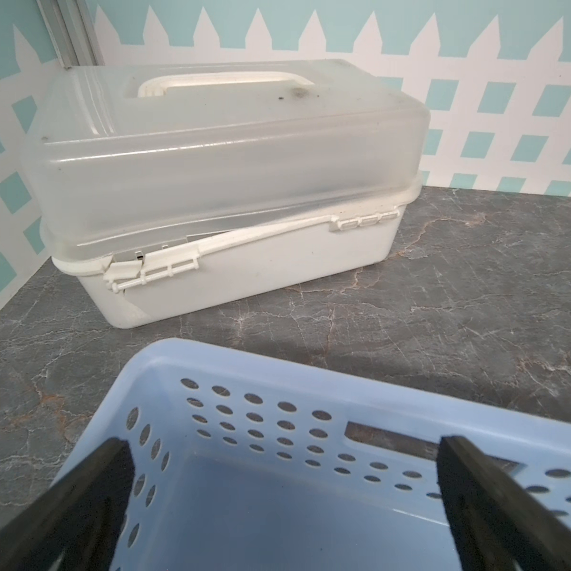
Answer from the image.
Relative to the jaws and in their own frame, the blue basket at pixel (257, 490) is 0.5 inches left, 3.5 inches down and 1.7 inches forward.
